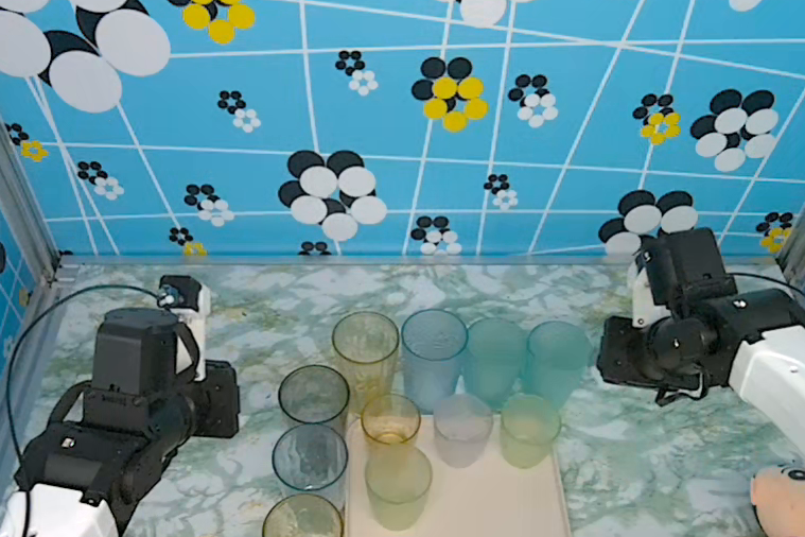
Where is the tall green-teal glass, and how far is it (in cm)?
(548, 368), 99.0 cm
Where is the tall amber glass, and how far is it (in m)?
(367, 361), 0.933 m
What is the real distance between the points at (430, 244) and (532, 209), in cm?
16.9
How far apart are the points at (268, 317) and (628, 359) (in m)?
0.556
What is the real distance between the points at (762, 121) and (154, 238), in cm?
90.9
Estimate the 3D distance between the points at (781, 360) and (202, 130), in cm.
81.2
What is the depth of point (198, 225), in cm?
122.1
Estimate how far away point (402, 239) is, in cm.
124.8
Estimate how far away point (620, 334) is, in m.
0.797
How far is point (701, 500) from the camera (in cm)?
96.7
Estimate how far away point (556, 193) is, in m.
1.180
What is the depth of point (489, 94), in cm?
105.7
